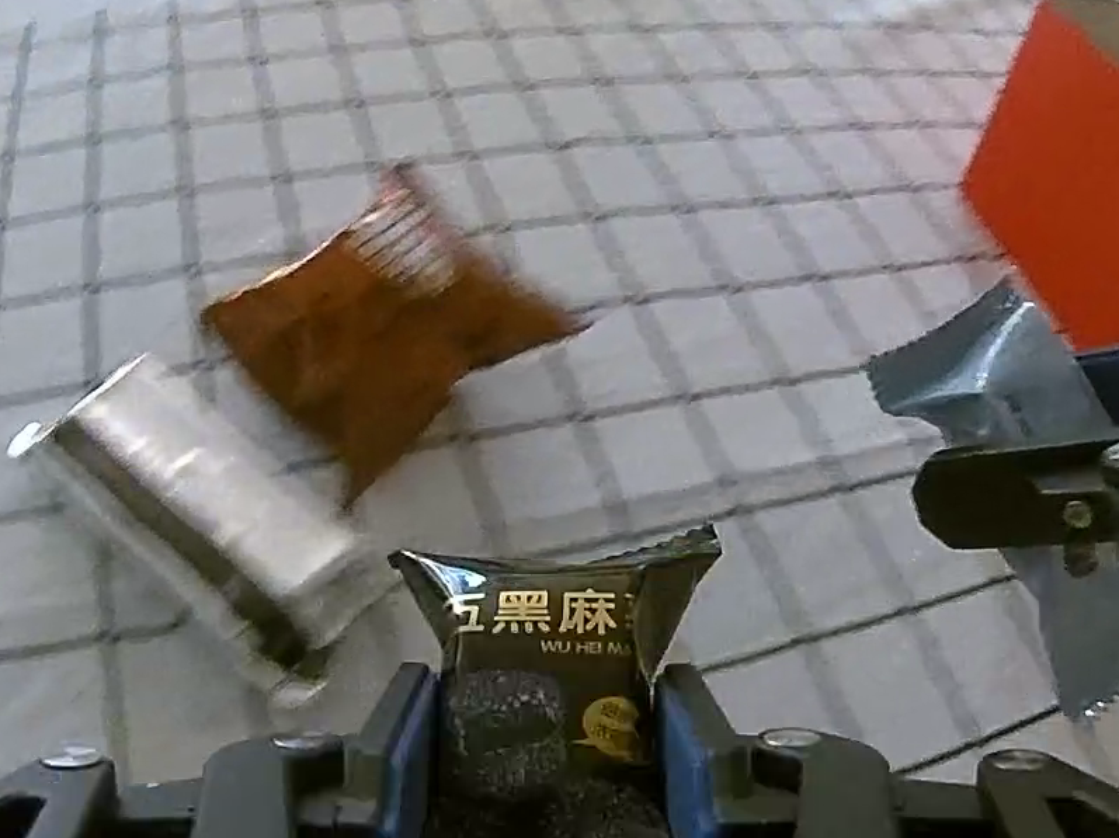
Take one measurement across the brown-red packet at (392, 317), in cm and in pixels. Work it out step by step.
True size ≈ 7.9 cm
Opposite edges: (275, 408), (482, 249)
Size in the image = sqrt((482 - 275)^2 + (408 - 249)^2) = 261 px
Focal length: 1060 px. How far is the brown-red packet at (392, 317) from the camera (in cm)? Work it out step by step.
Distance from the camera = focal length * true size / size in the image = 1060 * 7.9 / 261 = 32.1 cm
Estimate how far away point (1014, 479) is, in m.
0.167
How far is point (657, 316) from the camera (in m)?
0.380
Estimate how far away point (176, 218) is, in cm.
38.7
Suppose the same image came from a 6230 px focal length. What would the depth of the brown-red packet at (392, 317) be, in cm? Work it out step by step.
Distance from the camera = focal length * true size / size in the image = 6230 * 7.9 / 261 = 188.6 cm
